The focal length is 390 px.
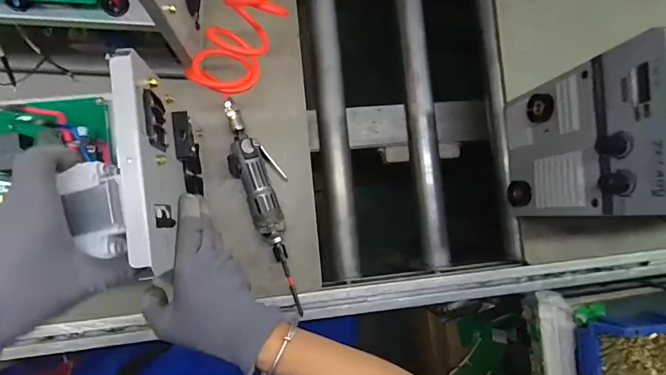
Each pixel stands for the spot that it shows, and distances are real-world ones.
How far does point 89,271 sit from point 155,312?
8.5 cm

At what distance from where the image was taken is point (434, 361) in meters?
1.05

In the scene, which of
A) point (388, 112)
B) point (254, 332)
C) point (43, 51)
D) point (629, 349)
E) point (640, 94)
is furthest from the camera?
point (388, 112)

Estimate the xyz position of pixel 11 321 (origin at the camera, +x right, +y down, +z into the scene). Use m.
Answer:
(-0.200, 0.083, 0.242)

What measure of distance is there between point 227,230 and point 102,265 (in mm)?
276

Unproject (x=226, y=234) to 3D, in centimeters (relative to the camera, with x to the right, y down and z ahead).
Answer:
(-15.5, 6.9, 56.9)

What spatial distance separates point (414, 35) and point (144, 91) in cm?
47.8

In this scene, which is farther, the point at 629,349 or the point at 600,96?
the point at 629,349

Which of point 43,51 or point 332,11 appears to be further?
point 332,11

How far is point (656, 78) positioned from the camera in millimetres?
374

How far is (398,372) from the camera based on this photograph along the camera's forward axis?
393 millimetres

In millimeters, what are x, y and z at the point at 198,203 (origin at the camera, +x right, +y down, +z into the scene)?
(-139, 16, 405)

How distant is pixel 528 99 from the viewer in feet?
1.81

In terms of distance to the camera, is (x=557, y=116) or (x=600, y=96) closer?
(x=600, y=96)

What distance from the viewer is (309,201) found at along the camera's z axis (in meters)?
0.59

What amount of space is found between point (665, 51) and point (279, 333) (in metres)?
0.44

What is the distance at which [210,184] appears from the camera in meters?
0.56

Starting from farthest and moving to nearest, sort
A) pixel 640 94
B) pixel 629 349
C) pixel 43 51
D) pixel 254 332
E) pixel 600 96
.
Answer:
pixel 629 349, pixel 43 51, pixel 600 96, pixel 640 94, pixel 254 332

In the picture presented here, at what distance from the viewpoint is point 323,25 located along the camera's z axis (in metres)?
0.62

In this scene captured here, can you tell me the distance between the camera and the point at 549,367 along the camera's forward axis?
597mm

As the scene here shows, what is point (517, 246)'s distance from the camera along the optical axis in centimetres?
64.0

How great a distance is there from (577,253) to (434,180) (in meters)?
0.31

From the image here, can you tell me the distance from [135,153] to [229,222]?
283mm
